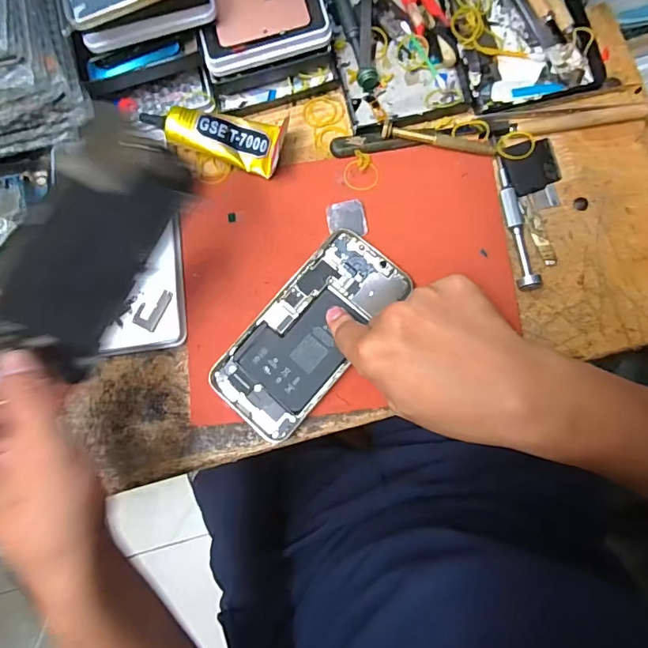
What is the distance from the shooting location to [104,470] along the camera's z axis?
1.145 ft

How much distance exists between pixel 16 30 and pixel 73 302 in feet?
0.598

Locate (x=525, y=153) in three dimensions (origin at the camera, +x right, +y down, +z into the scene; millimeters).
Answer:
(159, -134, 363)

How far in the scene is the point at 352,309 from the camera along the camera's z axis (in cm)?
34.7

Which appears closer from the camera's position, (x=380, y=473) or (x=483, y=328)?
(x=483, y=328)

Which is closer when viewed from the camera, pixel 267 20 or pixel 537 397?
pixel 537 397

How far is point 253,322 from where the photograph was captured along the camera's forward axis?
0.356 m

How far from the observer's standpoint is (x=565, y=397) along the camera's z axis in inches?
9.53

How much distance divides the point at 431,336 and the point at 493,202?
16.3cm

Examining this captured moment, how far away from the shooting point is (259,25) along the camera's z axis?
0.354 metres

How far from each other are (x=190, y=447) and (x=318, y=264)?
0.171 metres

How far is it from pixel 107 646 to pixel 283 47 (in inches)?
16.50

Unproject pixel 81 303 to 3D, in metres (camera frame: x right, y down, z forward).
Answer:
(-0.144, -0.012, 0.275)

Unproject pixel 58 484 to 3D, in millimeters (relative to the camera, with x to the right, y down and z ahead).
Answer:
(-139, 84, 242)

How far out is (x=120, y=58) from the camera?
0.356 m

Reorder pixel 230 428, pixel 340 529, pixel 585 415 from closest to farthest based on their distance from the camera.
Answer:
pixel 585 415 < pixel 230 428 < pixel 340 529

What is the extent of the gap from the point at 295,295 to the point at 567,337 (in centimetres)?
20.8

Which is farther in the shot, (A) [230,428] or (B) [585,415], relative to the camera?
(A) [230,428]

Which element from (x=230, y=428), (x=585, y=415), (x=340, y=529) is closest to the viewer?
(x=585, y=415)

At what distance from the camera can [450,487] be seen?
1.504ft

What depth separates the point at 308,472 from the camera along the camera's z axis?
530 mm

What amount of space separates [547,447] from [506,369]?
0.045m

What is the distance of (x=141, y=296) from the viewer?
37.6cm
